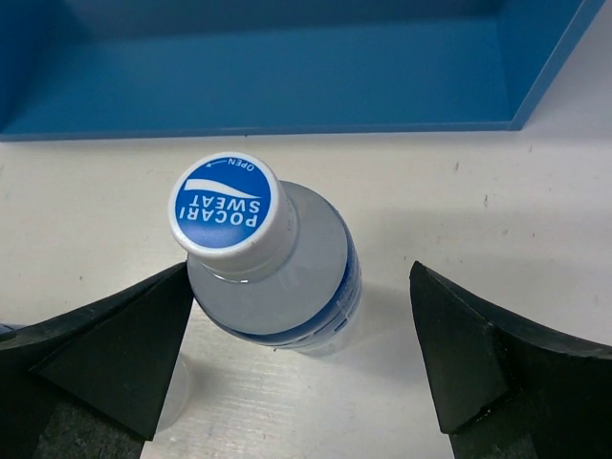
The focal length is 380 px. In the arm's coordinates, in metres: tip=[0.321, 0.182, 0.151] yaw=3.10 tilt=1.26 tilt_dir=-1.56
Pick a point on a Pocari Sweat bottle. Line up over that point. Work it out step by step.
Pocari Sweat bottle: pixel (277, 267)
Spot straight below the gripper: (300, 274)
Error right in the image ~ 0.001 m
Error up in the image ~ -0.008 m
Image right, in the arm's axes = (cos(yaw), sin(yaw)) = (cos(3.10), sin(3.10)) = (-0.999, 0.042)
Image up, in the arm's axes = (-sin(yaw), cos(yaw)) = (-0.042, -0.999)
Move = error right * image right + error up * image up = 0.001 * (-0.999, 0.042) + (-0.008) * (-0.042, -0.999) = (-0.001, 0.008) m
Goal = tip + move = (0.321, 0.182) + (-0.001, 0.008) = (0.320, 0.190) m
Distance to move = sqrt((-0.001)**2 + 0.008**2) = 0.008 m
Lined up to begin with (within 0.02 m)? 0.008 < 0.02, so yes
